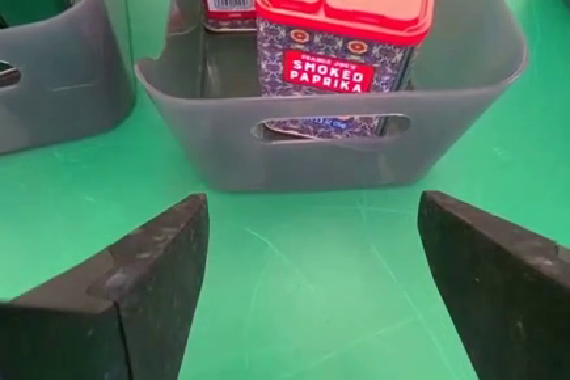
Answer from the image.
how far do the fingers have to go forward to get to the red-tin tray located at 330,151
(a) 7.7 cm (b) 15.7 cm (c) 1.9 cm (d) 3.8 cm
a
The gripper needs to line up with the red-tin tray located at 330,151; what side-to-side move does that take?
right 1.6 cm
